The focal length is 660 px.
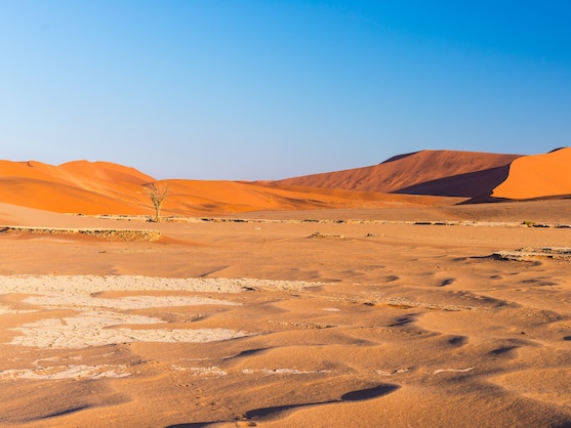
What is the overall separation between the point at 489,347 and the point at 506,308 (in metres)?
2.66

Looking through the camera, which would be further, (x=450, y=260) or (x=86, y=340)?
(x=450, y=260)

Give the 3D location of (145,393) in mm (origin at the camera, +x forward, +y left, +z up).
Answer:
(4132, 869, -1114)

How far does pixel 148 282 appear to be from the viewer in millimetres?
10861

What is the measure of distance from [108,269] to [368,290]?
5.22 m

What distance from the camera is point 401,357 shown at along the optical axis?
17.1 ft

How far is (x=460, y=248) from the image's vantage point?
20.8 metres

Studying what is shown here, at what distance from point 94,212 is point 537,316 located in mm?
50917

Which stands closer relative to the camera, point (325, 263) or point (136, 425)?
point (136, 425)

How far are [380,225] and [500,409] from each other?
103 feet

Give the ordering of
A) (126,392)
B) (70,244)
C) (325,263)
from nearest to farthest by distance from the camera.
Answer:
(126,392)
(325,263)
(70,244)

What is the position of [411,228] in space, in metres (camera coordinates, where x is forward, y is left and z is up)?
(31.97, -6.09, -0.72)

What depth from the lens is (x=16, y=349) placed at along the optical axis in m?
5.52

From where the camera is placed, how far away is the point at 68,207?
5536 centimetres

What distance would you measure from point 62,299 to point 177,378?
4587mm

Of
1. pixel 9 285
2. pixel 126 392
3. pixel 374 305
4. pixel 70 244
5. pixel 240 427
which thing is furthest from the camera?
pixel 70 244

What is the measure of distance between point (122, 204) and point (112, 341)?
57820 mm

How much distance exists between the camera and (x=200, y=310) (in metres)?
7.80

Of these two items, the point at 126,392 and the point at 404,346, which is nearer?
the point at 126,392

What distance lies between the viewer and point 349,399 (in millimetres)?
3993

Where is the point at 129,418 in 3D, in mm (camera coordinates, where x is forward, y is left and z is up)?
(3592, 838, -1100)

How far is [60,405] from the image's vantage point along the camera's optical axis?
387 cm

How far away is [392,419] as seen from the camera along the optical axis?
3614mm
